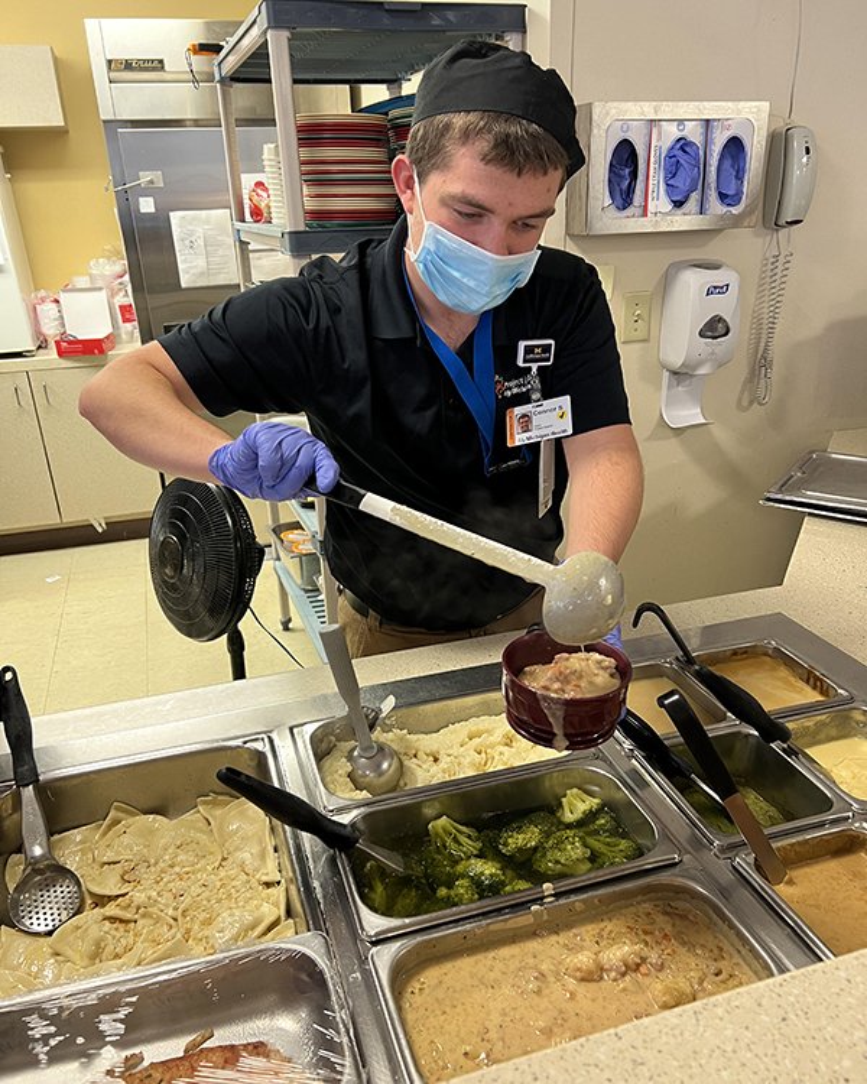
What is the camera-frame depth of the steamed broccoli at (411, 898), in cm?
116.5
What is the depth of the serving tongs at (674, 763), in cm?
134.1
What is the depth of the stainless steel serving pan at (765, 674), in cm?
160.2
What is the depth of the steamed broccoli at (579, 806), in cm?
130.9
